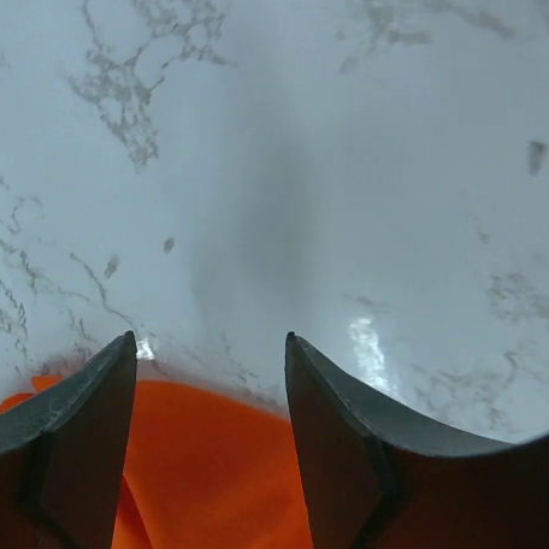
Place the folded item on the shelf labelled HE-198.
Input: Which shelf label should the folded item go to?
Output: It should go to the shelf labelled HE-198.
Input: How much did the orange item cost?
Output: Can't tell from the photo.
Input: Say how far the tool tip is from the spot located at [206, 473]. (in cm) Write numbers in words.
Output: seven centimetres
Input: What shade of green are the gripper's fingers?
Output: They're not green; they're dark grey or black.
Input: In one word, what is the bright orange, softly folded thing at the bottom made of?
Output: Fabric
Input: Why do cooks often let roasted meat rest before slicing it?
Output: Resting helps the meat keep more of its juices when it is cut.
